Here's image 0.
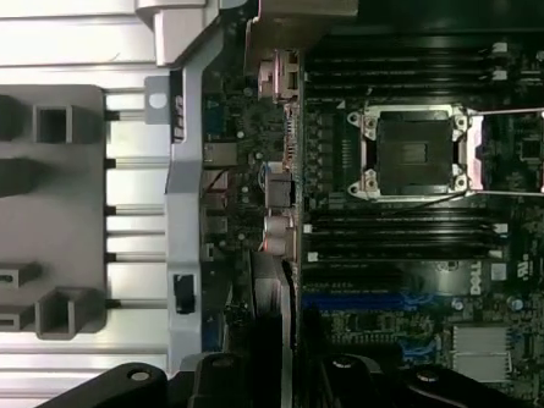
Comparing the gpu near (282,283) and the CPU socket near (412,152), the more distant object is the CPU socket.
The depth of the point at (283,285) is 14.2 cm.
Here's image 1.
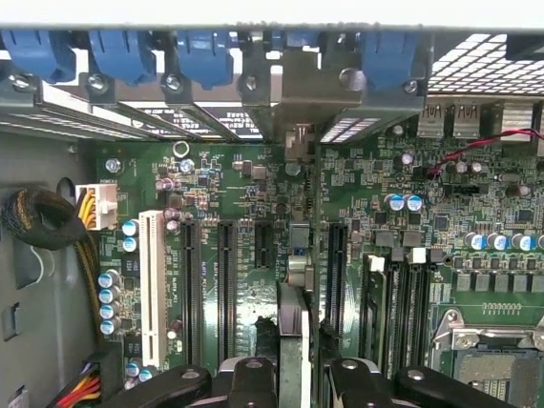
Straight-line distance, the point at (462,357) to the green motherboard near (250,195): 15.2 cm.
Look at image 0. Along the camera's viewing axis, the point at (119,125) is 39.2 cm out.
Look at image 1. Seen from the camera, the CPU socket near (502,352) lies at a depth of 20.8 cm.
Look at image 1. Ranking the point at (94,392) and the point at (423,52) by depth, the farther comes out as the point at (94,392).
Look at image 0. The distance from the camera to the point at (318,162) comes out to 37.6 cm.
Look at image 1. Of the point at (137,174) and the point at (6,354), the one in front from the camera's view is the point at (6,354).
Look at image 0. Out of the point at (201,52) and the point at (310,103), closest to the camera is the point at (201,52).
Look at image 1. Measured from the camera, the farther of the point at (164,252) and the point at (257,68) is the point at (164,252).
